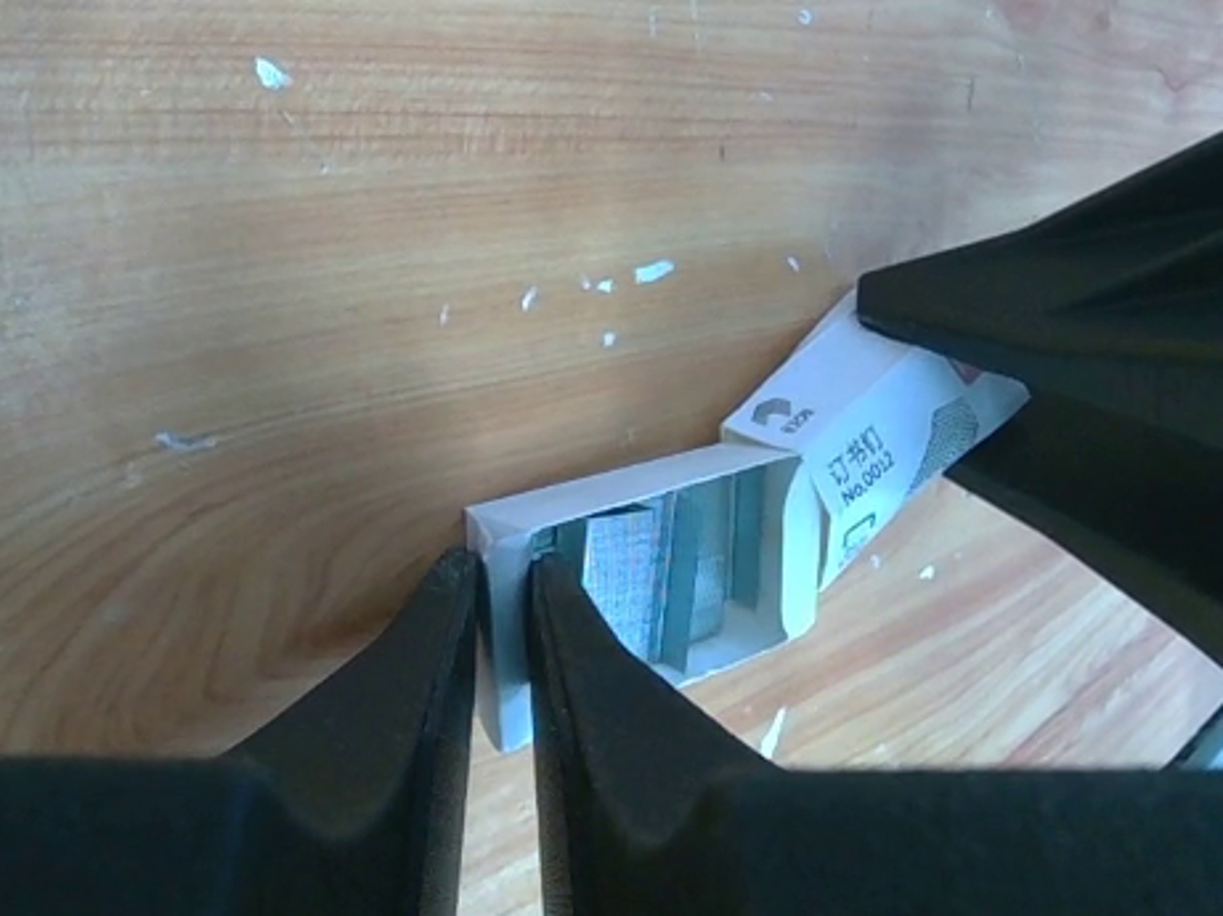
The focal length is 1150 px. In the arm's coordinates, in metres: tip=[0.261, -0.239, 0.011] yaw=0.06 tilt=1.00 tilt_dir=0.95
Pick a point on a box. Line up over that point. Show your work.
Box: at (868, 410)
Where the gripper would land: (465, 560)
Offset right in the picture ≈ 0.066 m
Offset up in the picture ≈ 0.017 m
Picture right, in the arm's axes = (cos(yaw), sin(yaw)) = (cos(0.06), sin(0.06)) = (0.998, 0.060)
Picture up, in the arm's axes = (-sin(yaw), cos(yaw)) = (-0.060, 0.998)
Move = offset right × picture right + offset up × picture up = 0.066 × (0.998, 0.060) + 0.017 × (-0.060, 0.998) = (0.065, 0.021) m
Goal = tip + move = (0.261, -0.239) + (0.065, 0.021) = (0.326, -0.218) m
Distance to move = √(0.065² + 0.021²) = 0.068 m
Lined up before the move (within 0.02 m)? 0.068 ≥ 0.02, so no
